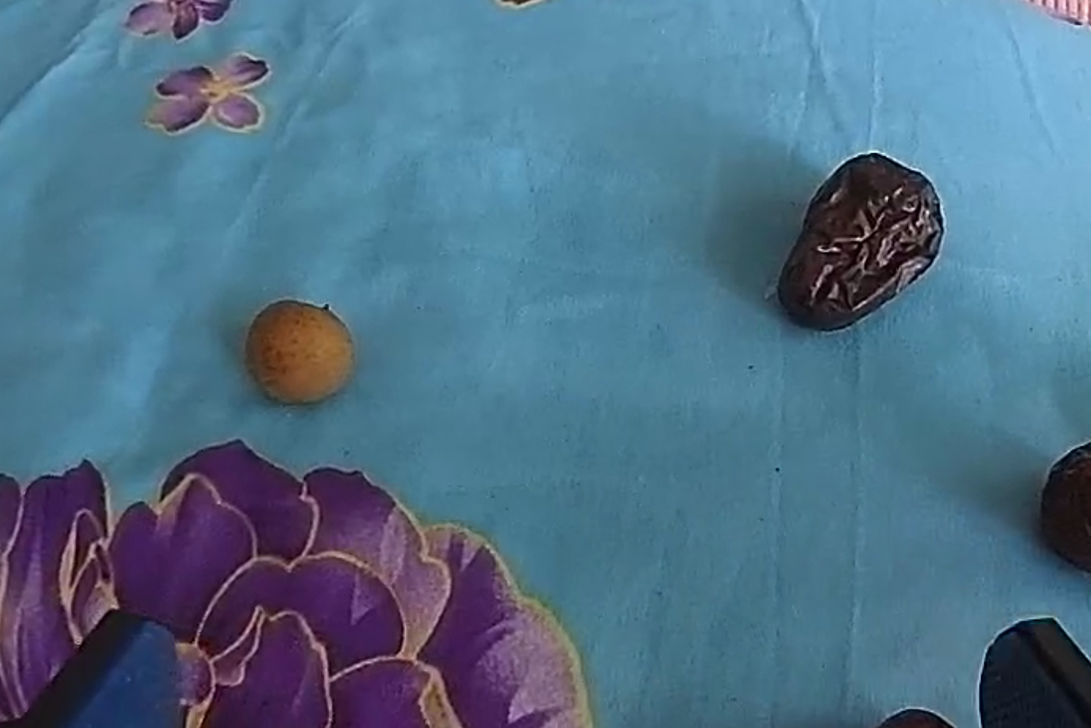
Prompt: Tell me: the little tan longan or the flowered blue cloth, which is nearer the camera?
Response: The little tan longan.

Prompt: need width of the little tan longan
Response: 2.8 centimeters.

